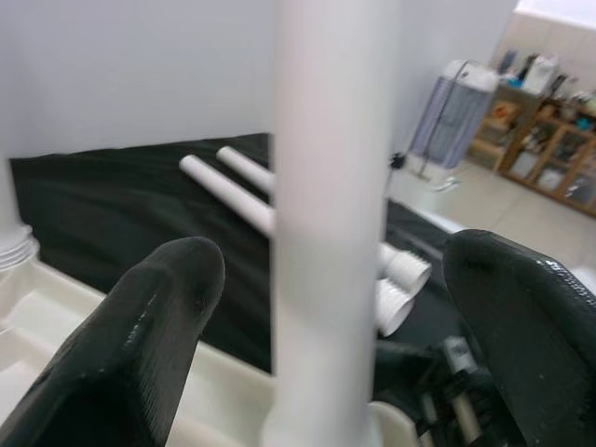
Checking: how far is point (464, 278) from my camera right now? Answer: 93 millimetres.
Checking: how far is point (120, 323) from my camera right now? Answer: 61 millimetres.
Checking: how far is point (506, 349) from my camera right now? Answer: 76 millimetres.
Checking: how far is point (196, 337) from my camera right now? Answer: 87 millimetres.
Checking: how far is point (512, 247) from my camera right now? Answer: 81 millimetres.
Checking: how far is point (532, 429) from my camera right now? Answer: 71 millimetres.
